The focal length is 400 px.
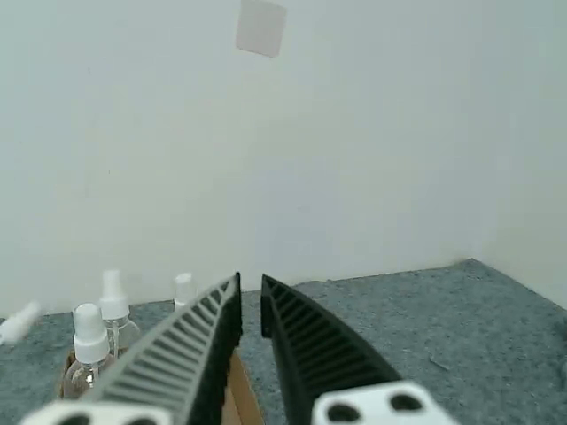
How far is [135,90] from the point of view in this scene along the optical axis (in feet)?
1.487

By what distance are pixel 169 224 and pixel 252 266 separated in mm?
146

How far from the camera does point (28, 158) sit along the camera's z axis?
1.423ft

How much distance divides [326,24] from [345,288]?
15.57 inches

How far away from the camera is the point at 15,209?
1.464 ft

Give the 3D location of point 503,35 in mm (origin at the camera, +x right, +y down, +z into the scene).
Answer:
(345, -278, 624)

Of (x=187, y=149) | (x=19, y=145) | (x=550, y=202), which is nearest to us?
(x=19, y=145)

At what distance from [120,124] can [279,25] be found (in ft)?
0.736

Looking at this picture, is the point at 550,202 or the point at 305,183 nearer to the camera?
the point at 305,183

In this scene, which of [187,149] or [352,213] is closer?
[187,149]

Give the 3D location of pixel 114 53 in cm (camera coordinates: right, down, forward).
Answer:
(-18.0, -17.3, 43.1)

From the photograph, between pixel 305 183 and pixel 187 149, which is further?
pixel 305 183

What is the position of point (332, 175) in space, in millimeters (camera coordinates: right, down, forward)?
(76, -58, 601)

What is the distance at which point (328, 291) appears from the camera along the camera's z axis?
639 mm

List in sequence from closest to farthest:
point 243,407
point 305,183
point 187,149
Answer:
point 243,407, point 187,149, point 305,183

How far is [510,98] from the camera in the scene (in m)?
0.682

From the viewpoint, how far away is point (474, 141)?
2.254 feet

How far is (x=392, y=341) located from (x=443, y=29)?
447 millimetres

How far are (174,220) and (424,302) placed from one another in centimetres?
41.3

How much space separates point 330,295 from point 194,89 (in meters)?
0.364

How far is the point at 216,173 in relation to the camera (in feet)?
1.730

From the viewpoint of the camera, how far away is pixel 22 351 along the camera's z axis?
43.8cm

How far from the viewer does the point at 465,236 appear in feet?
2.559
